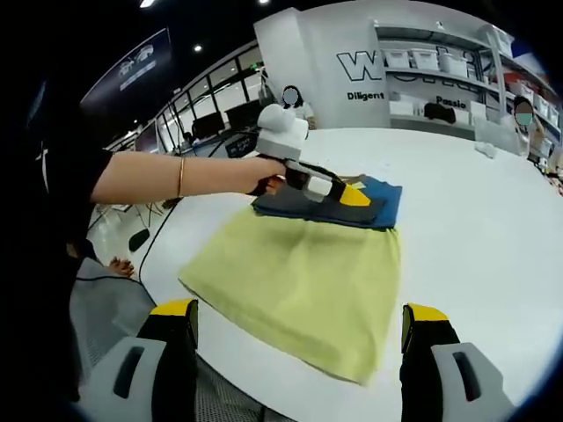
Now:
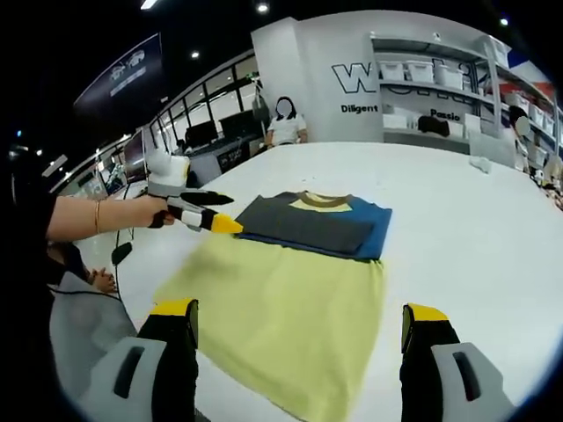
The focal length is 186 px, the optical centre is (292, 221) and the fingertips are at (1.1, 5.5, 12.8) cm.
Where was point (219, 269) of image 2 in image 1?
[245, 242]
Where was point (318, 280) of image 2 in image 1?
[340, 246]
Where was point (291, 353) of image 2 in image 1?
[320, 313]
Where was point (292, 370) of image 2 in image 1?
[321, 329]
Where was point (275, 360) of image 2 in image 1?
[305, 320]
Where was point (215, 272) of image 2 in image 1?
[241, 245]
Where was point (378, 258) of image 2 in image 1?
[393, 227]
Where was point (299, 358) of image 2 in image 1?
[327, 317]
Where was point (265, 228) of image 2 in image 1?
[287, 203]
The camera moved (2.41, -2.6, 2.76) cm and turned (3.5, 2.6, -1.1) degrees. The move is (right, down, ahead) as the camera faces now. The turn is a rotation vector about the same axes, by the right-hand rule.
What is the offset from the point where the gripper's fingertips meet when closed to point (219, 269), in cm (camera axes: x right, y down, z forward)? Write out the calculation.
In image 1: (245, 242)
Lens distortion: too large to triangulate
Depth ≈ 30.6 cm
Right of the camera ≈ -12.9 cm
Down from the camera ≈ 8.6 cm
Offset = (right, down, depth) − fingertips = (-12.9, 8.6, 30.6) − (1.1, 5.5, 12.8) = (-14.0, 3.1, 17.8) cm
Between the fingers? no
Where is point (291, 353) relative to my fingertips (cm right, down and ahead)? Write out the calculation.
In image 1: (320, 313)
Lens distortion: too large to triangulate
Depth ≈ 16.9 cm
Right of the camera ≈ 0.0 cm
Down from the camera ≈ 14.8 cm
Offset = (right, down, depth) − fingertips = (0.0, 14.8, 16.9) − (1.1, 5.5, 12.8) = (-1.1, 9.3, 4.1) cm
Between the fingers? no
